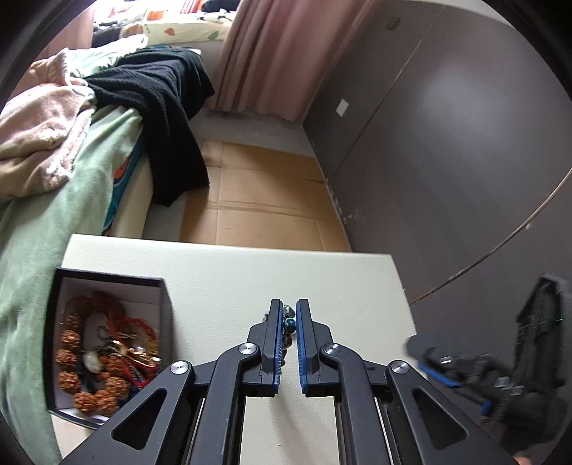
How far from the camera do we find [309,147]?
1296mm

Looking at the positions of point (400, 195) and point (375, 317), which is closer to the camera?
point (375, 317)

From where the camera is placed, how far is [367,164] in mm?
831

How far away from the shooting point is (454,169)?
18.44 inches

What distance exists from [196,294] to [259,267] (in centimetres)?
7.2

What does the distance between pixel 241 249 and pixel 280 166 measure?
939 millimetres

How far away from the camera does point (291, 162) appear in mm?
1129

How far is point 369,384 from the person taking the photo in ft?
0.178

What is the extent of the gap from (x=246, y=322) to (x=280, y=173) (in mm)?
957

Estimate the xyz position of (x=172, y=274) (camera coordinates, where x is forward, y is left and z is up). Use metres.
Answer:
(0.191, 0.111, -0.025)

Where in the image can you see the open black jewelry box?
(166, 308)

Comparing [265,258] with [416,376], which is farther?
[265,258]

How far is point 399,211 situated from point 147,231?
2.847 ft

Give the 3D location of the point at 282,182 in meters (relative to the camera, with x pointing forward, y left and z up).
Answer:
(1.009, 0.025, 0.310)

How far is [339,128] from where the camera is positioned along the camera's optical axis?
40.19 inches

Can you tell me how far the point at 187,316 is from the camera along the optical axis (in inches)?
6.97

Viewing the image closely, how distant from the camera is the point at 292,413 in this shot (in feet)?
0.520
